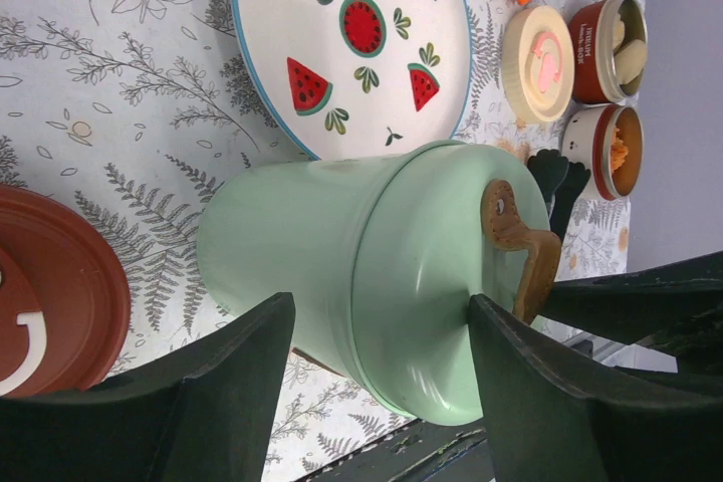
**Question:** In a copy of this image mirrored top-to-bottom, is the brown strap seen at (x=510, y=236) to the right or left of the dark red lid seen at (x=22, y=231)? Answer in JSON.
**Answer:** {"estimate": "right"}

**Question:** A scanner reads this picture one horizontal line at a time, beginning with the bottom line. Which of the cream lid seen at (x=536, y=64) or the dark red lid seen at (x=22, y=231) does it reach first? Answer in JSON.
**Answer:** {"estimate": "the dark red lid"}

**Question:** To bring the dark red lid seen at (x=22, y=231) and the gripper together by moving only the gripper, which way should it go in the camera view: right or left? Answer in JSON.
**Answer:** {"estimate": "left"}

**Question:** When the brown strap seen at (x=510, y=236) is dragged toward the photo's centre, which side of it trails, left or right? Answer in JSON.
**Answer:** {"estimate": "right"}

**Question:** If paint floods the photo upward from the bottom, does the cream lid seen at (x=536, y=64) stay clear of it longer than the brown strap seen at (x=510, y=236)? Answer in JSON.
**Answer:** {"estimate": "yes"}

**Question:** Switching sharp focus from the dark red lid seen at (x=22, y=231) to the cream lid seen at (x=536, y=64), should the focus distance move farther or nearer? Answer in JSON.
**Answer:** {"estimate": "farther"}

